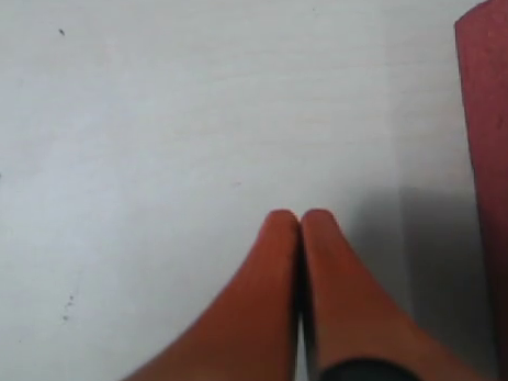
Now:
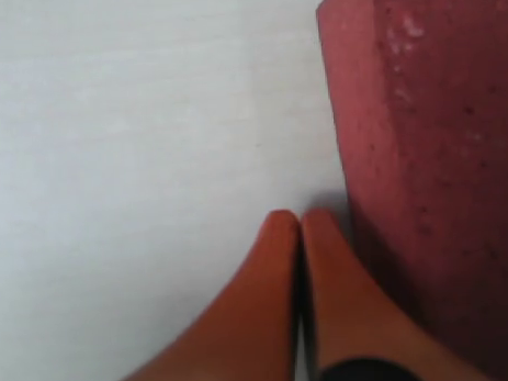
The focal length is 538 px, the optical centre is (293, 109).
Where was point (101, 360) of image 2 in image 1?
hidden
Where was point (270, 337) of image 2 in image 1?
on the gripper
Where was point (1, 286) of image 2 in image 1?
hidden
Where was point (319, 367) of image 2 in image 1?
on the gripper
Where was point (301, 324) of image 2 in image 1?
on the gripper
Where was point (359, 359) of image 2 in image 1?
on the gripper
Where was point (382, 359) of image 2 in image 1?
on the gripper
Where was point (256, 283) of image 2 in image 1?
on the gripper
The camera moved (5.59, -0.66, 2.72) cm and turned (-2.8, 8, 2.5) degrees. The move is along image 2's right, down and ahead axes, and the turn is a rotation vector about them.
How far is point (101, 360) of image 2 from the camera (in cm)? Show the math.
In image 1: hidden, so can't triangulate
Depth by eye ≈ 12.7 cm
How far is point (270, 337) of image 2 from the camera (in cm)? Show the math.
In image 1: it moves with the camera, so can't triangulate
Depth by eye ≈ 7.1 cm
